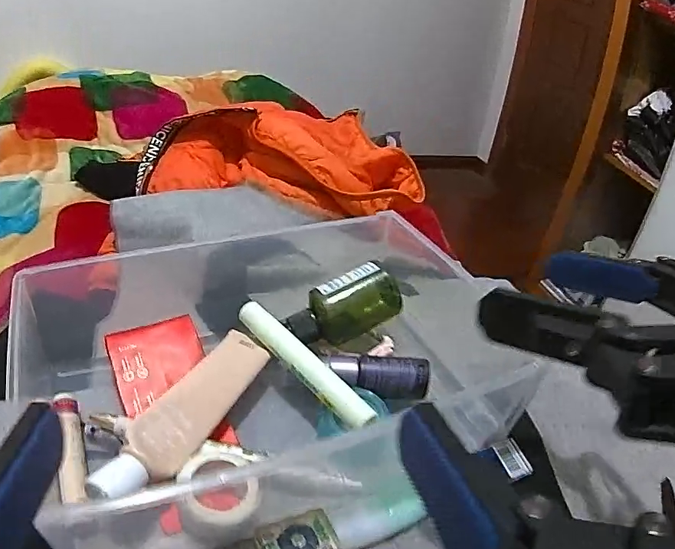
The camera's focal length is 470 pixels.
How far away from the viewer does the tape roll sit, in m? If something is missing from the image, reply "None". 0.152 m.
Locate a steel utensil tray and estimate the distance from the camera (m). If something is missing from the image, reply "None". None
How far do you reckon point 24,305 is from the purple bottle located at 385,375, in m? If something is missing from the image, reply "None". 0.205 m.
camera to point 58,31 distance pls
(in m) 1.244 m.
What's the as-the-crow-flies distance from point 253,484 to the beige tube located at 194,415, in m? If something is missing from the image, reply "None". 0.075 m.
